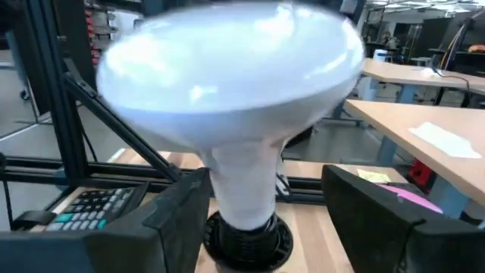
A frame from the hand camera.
horizontal and vertical end effector correction for the black socket near (x=253, y=250) - 0.3 centimetres to the left / 6.5 centimetres down
the black socket near (x=253, y=250) forward distance from tips along the tool axis - 2.1 centimetres
